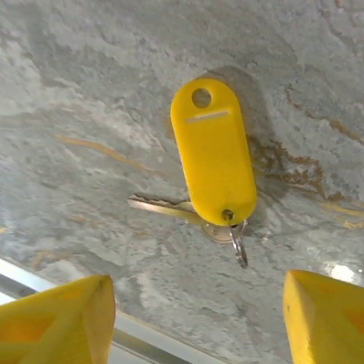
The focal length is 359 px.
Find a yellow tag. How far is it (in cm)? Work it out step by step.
Pixel: (212, 150)
Edge pixels: (197, 78), (233, 224)
Size in the image = sqrt((233 - 197)**2 + (224 - 78)**2) = 150 px
True size ~ 4.8 cm
Distance = focal length * true size / size in the image = 359 * 4.8 / 150 = 11.5 cm
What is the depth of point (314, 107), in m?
0.105
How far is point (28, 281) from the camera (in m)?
0.154
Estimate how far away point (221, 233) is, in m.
0.125
